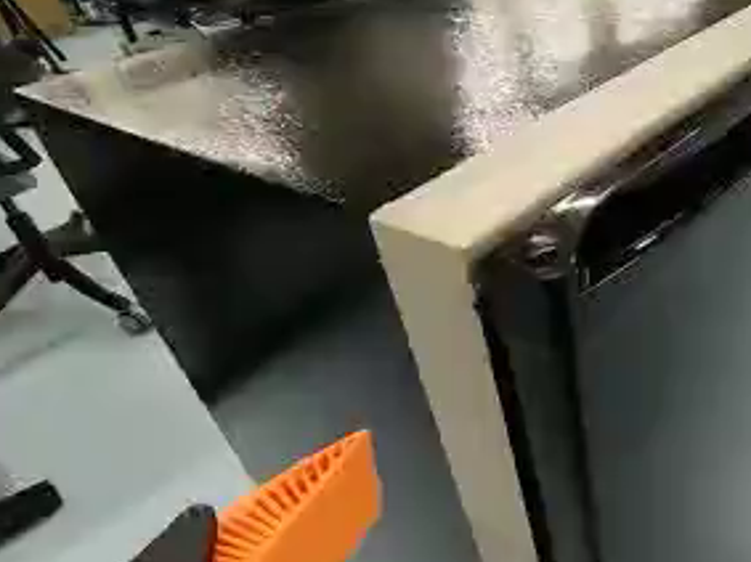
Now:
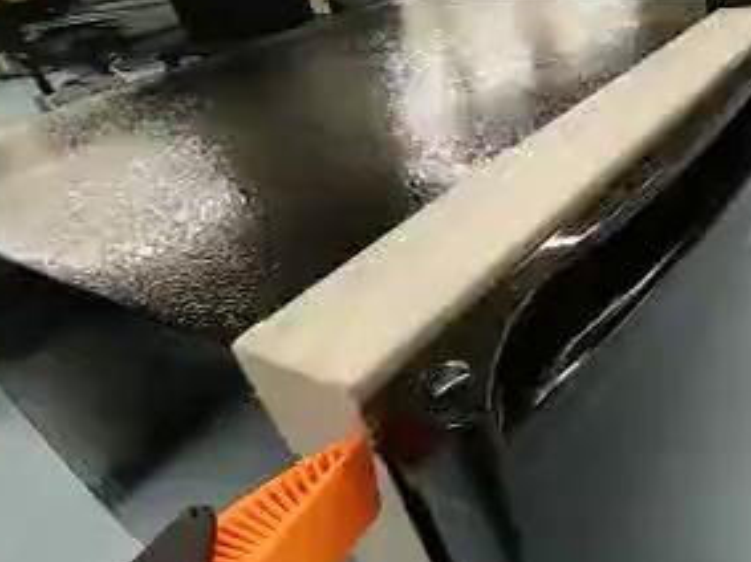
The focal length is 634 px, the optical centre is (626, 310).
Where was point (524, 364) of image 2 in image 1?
[598, 248]
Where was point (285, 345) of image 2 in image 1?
[412, 218]
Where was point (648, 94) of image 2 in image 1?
[711, 55]
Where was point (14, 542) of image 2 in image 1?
[87, 447]
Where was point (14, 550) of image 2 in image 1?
[87, 454]
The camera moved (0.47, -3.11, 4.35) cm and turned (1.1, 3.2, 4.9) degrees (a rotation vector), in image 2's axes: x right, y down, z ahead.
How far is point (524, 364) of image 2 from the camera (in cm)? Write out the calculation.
Same point in image 1: (598, 248)
Lens distortion: small
Without the rotation = (598, 248) rotated by (-1.1, -3.2, -4.9) degrees = (558, 264)
Shift in y = 264 − 364 = -100 px
Pixels from centre = 264 − 310 = -46 px
Depth = (focal length × move down − pixels from centre × move ahead) ÷ shift = (634 × (-3.11) − (-46) × 4.35) ÷ (-100) = (-1971.74 − (-200.1)) ÷ (-100) = -1771.64 ÷ (-100) = 17.7 cm
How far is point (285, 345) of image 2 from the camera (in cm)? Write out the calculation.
Same point in image 1: (412, 218)
Lens distortion: small
Without the rotation = (412, 218) rotated by (-1.1, -3.2, -4.9) degrees = (366, 249)
Shift in y = 249 − 345 = -96 px
Pixels from centre = 249 − 310 = -61 px
Depth = (focal length × move down − pixels from centre × move ahead) ÷ shift = (634 × (-3.11) − (-61) × 4.35) ÷ (-96) = (-1971.74 − (-265.35)) ÷ (-96) = -1706.39 ÷ (-96) = 17.8 cm
